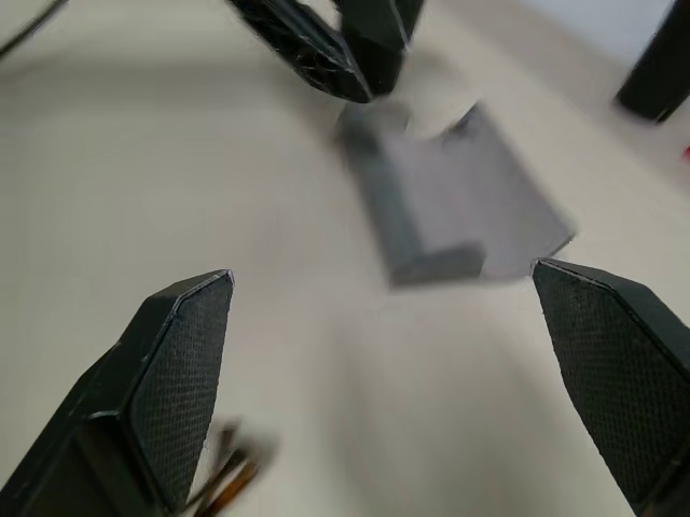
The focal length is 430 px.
<question>What's the distance to the surface at (631, 320) from the camera position? Give it in centimeters. Answer in JSON.</question>
<answer>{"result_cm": 6.7}</answer>
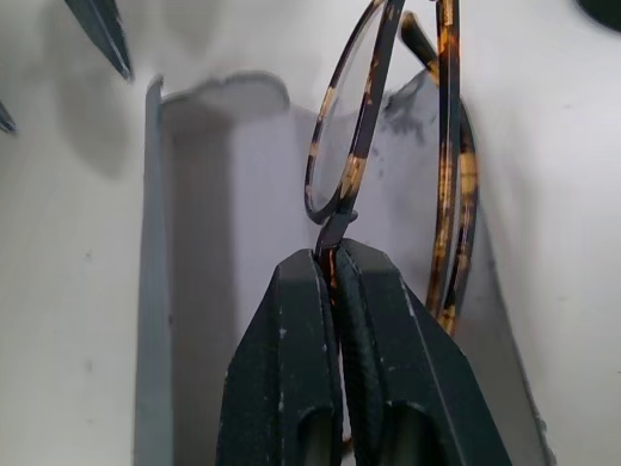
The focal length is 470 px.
<question>What's the distance to the surface at (245, 112) from the camera position? Give it in centimeters. Answer in JSON.</question>
<answer>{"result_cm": 20.7}</answer>
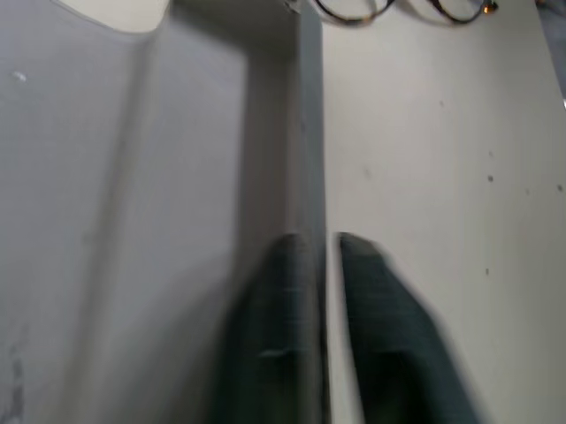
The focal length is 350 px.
<question>What's the distance to the surface at (359, 152) from the camera position? Give it in centimeters. Answer in JSON.</question>
<answer>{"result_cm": 14.2}</answer>
